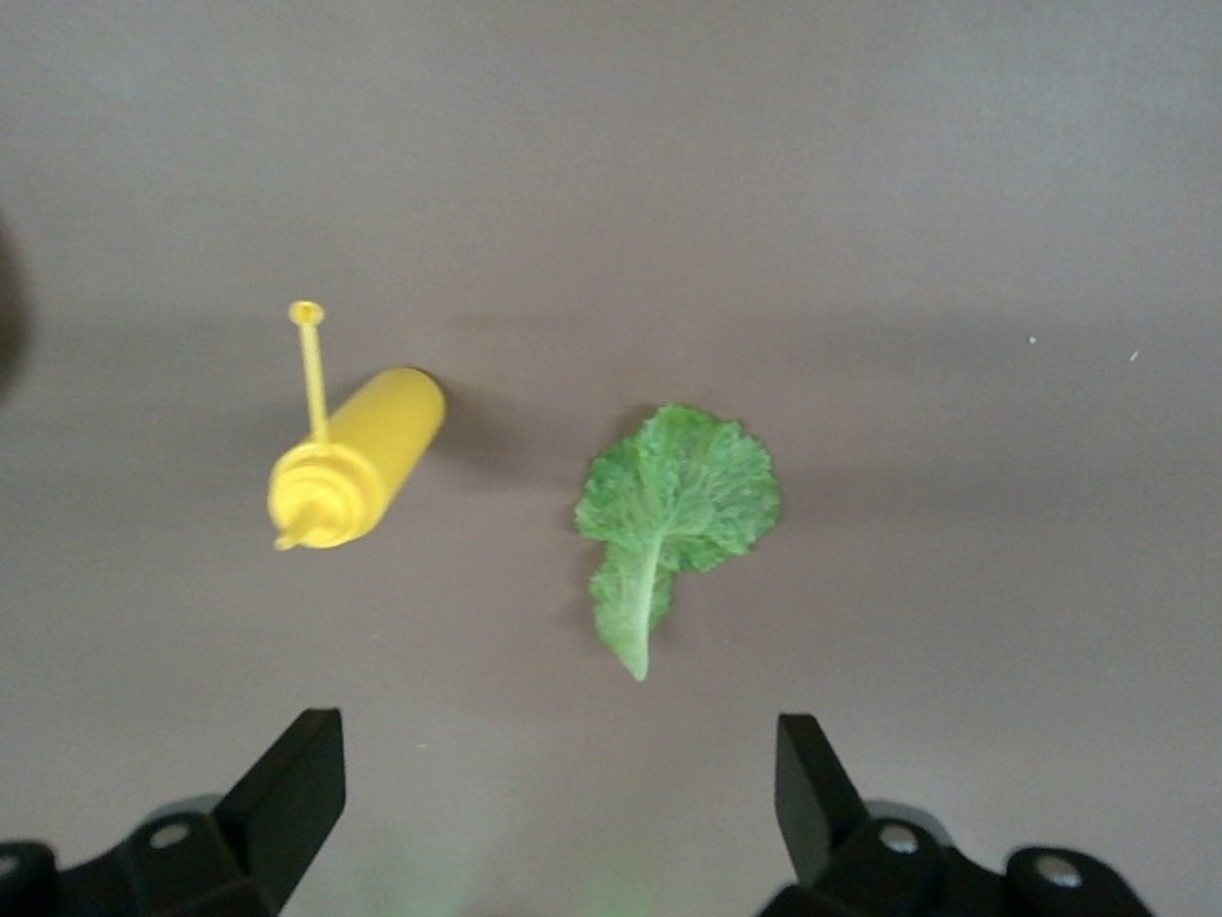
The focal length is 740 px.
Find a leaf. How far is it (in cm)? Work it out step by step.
Position in the image: (680, 497)
Edge pixels: (595, 598), (740, 426)
Apparent span = sqrt((740 - 595)^2 + (598 - 426)^2) = 225 px
Physical span ≈ 14.1 cm
Depth = focal length * physical span / apparent span = 740 * 14.1 / 225 = 46.4 cm
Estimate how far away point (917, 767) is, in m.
0.553
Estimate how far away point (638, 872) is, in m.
0.586
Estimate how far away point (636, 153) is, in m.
0.396
